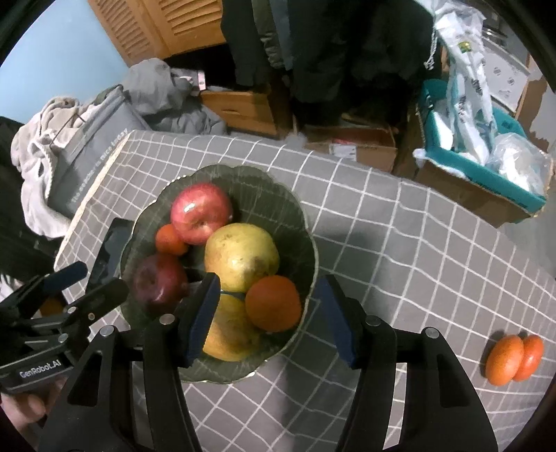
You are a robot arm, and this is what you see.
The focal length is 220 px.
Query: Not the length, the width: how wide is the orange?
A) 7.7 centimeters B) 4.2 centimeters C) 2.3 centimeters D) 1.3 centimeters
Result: B
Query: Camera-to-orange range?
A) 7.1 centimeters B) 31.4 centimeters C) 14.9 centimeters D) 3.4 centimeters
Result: C
